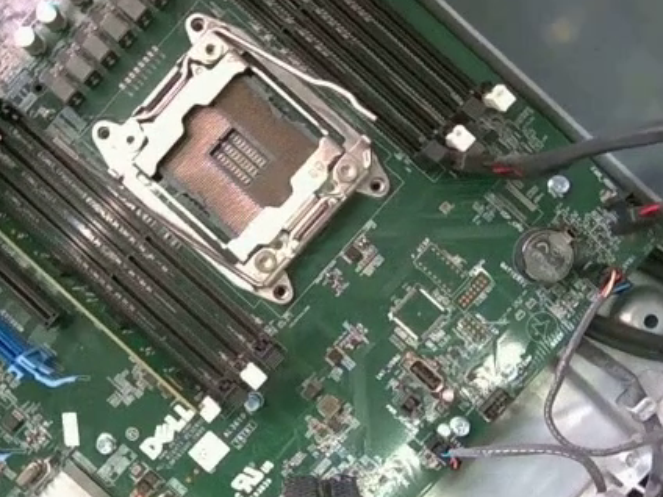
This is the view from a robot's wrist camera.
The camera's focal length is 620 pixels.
I want to know how far the empty processor socket at [238, 158] is from the camera. No need to be exact. 10in.
distance camera the surface at [624, 218]
No need to be exact. Somewhere near 9in.
What's the camera depth reading for the surface at [161, 335]? No need to be exact. The depth is 9in.
Tell me how far into the scene the surface at [57, 457] sits, measured from the camera. No need to be exact. Approximately 9in.
